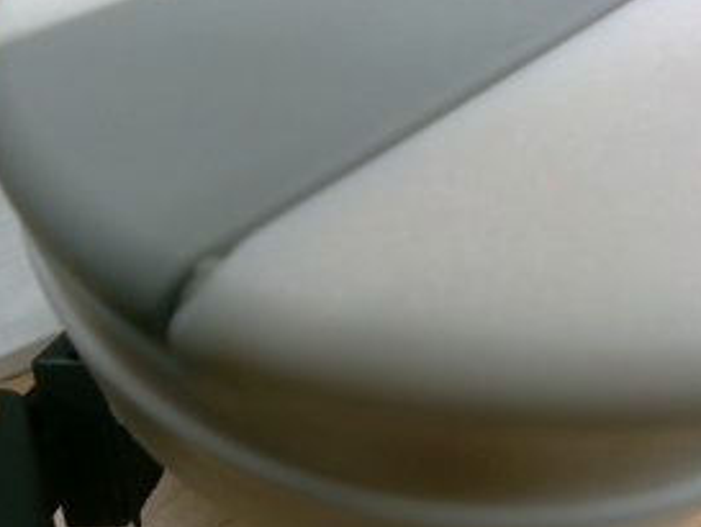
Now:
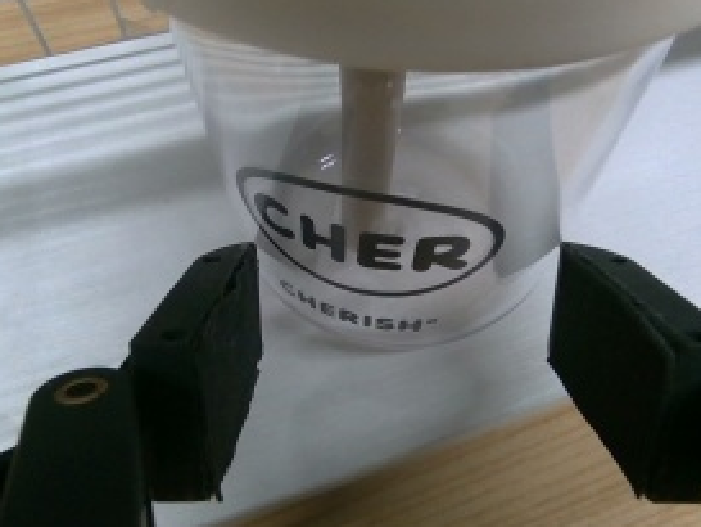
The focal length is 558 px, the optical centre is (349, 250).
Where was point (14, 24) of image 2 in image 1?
out of view
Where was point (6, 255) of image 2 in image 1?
out of view
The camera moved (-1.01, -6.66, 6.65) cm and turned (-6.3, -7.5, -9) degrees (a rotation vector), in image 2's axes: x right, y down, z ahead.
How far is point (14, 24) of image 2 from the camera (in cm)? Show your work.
Match in image 1: out of view, so can't triangulate
Estimated depth ≈ 21.3 cm
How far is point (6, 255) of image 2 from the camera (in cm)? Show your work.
Match in image 1: out of view, so can't triangulate
Estimated depth ≈ 13.9 cm
